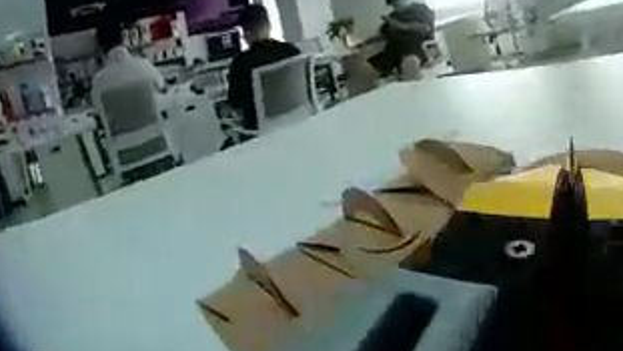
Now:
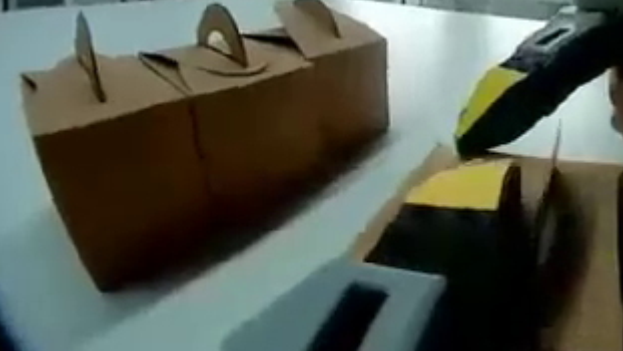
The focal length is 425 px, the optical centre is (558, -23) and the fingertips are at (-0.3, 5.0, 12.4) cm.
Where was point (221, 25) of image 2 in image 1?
[364, 205]
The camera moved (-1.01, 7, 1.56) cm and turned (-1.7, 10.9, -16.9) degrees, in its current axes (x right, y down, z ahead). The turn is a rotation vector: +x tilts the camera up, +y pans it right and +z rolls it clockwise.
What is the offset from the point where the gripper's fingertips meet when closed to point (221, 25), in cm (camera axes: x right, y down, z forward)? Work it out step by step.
In image 1: (364, 205)
Lens distortion: too large to triangulate
Depth ≈ 20.0 cm
Right of the camera ≈ -20.9 cm
Down from the camera ≈ 2.9 cm
From the fingertips = (right, down, depth) - fingertips = (-20.9, 2.9, 20.0) - (-0.3, 5.0, 12.4) = (-20.6, -2.1, 7.6) cm
Between the fingers? no
